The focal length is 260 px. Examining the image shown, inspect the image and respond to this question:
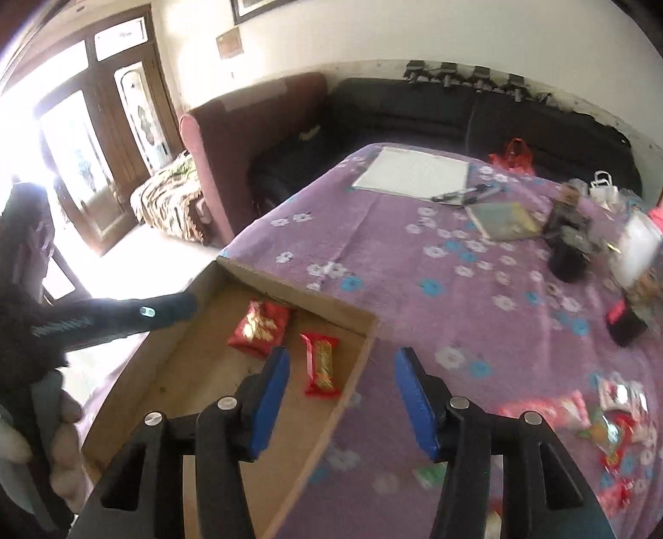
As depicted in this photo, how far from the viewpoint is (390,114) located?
1224 millimetres

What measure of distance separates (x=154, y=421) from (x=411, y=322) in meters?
0.232

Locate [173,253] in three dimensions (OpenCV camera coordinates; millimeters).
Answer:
(-1181, -137, 1718)

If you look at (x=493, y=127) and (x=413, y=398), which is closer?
(x=413, y=398)

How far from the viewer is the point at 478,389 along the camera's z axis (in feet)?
0.611

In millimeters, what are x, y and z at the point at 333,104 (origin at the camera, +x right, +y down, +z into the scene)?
(2, -1003, 1376)

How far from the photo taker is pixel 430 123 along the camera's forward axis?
113.4 centimetres

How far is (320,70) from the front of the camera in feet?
4.744

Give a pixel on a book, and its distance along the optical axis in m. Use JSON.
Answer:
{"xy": [502, 219], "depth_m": 0.335}

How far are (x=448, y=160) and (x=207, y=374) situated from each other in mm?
552

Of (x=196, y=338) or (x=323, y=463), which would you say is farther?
(x=196, y=338)

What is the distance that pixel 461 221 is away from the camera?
13.86 inches

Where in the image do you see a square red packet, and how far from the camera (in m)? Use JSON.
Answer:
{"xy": [259, 328], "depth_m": 0.237}

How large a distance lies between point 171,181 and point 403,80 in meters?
1.855

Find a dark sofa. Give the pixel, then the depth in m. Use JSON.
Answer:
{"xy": [419, 114], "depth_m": 1.144}

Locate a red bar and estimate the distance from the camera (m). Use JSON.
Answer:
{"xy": [320, 365], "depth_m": 0.211}

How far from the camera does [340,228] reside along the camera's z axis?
36.4cm

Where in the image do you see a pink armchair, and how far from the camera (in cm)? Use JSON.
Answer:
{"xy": [213, 148], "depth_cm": 105.6}

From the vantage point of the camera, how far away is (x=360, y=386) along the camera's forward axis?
0.211m

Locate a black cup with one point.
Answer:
[569, 264]

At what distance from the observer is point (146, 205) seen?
5.761 ft

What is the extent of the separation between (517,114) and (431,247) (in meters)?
1.190

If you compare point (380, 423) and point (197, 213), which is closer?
point (380, 423)
